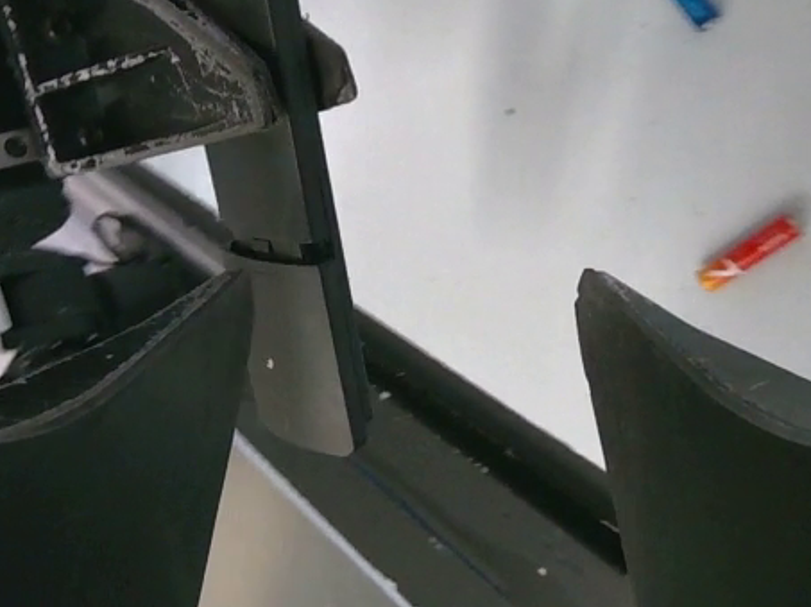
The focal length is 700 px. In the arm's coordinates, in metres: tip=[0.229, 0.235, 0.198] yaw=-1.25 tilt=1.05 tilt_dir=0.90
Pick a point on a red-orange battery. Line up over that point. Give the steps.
Red-orange battery: at (763, 242)
Spot straight below the gripper: (728, 216)
Offset right in the image: about 0.015 m
Offset up in the image: about -0.008 m
Image right, in the arm's axes = (cos(yaw), sin(yaw)) = (cos(-1.25), sin(-1.25)) = (0.315, -0.949)
Image up, in the arm's axes = (-sin(yaw), cos(yaw)) = (0.949, 0.315)
Move = offset right * image right + offset up * image up = 0.015 * (0.315, -0.949) + (-0.008) * (0.949, 0.315) = (-0.003, -0.017) m
Goal = tip + move = (0.229, 0.235) + (-0.003, -0.017) = (0.226, 0.218) m
Length of the move = sqrt((-0.003)^2 + (-0.017)^2) = 0.017 m
Lined up already (within 0.02 m)? 0.017 < 0.02, so yes
